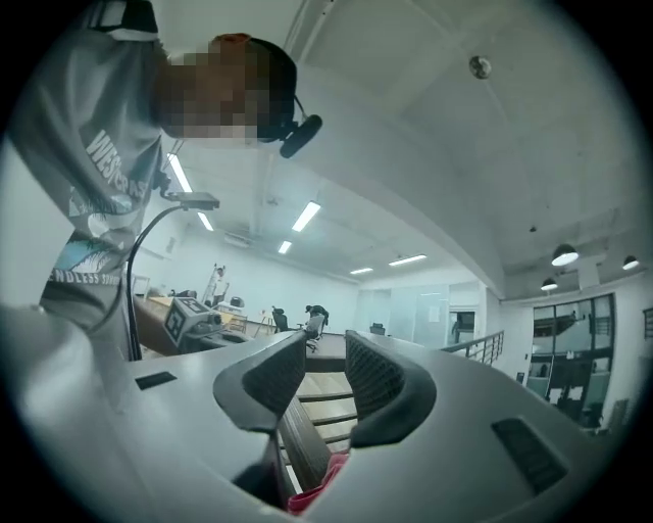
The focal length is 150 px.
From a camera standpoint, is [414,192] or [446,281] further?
[446,281]

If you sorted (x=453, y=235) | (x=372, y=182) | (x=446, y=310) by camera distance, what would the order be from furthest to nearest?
(x=446, y=310)
(x=453, y=235)
(x=372, y=182)

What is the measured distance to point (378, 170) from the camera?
1104mm

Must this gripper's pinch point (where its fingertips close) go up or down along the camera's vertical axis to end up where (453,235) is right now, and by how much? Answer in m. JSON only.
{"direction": "up", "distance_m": 0.332}

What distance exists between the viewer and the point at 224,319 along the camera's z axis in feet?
6.62

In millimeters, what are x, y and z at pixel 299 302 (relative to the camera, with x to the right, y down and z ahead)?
(-1191, 1904, 6548)

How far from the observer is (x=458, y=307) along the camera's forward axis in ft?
18.75

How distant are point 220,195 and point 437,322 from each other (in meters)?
7.35

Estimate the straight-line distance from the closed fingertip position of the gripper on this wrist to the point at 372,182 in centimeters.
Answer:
120.7

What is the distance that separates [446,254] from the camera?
14.102ft

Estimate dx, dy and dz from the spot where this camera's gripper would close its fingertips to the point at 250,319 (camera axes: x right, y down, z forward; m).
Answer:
(-3.066, 2.363, 5.523)

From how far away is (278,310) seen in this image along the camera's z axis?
11.157ft

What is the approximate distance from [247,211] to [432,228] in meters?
4.81

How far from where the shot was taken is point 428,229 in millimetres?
1457

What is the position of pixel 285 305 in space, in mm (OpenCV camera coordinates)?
(-1761, 1978, 6276)

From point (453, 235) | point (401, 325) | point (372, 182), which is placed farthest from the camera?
point (401, 325)

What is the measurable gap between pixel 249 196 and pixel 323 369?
426.6 cm

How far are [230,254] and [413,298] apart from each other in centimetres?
724.0

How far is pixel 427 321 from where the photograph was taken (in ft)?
13.70

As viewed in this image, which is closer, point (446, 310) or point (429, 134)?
point (429, 134)

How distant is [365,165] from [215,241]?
21.593 ft

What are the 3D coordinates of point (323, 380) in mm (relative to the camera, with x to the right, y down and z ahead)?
(-49, 2123, 2297)

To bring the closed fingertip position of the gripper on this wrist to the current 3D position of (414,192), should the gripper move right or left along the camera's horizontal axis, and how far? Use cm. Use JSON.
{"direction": "right", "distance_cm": 82.9}

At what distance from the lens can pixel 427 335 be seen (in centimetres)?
398.2

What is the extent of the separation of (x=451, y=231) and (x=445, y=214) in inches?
8.66

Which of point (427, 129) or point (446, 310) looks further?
point (446, 310)

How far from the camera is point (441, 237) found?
1.53m
